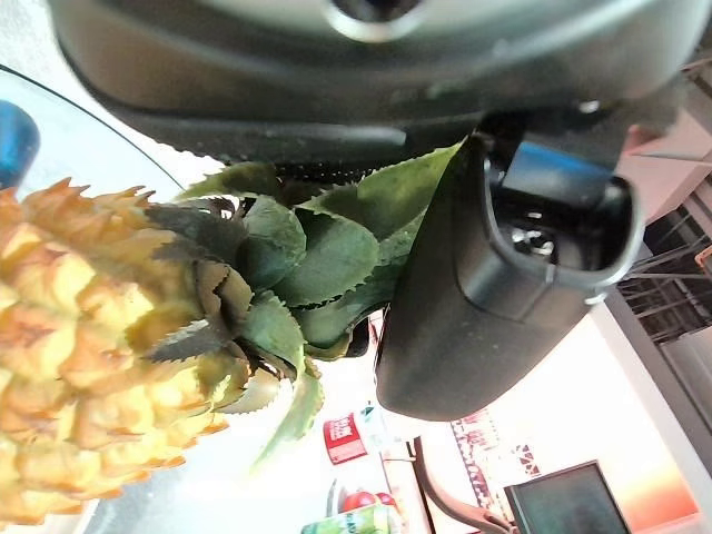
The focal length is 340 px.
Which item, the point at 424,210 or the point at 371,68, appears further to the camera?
the point at 424,210

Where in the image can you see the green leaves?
(324, 257)

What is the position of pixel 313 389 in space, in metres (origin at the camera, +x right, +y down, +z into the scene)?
(-0.015, 0.028, 0.086)

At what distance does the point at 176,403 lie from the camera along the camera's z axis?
0.078 m

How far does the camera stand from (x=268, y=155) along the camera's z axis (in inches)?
2.49

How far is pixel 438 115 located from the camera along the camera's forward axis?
0.052 meters

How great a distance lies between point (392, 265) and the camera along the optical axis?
0.076 metres

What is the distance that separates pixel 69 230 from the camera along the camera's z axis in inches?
2.97

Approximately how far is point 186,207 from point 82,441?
5.7 cm

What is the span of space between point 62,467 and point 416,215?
0.096m

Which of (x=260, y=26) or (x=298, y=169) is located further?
(x=298, y=169)

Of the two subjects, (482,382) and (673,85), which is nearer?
(673,85)

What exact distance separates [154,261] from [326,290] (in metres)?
0.038

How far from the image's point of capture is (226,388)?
0.273 ft

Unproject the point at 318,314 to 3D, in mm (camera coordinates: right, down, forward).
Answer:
(-13, 8, 83)

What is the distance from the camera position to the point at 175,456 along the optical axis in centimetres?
8.8

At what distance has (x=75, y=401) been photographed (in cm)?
7.3

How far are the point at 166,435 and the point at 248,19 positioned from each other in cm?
9.0
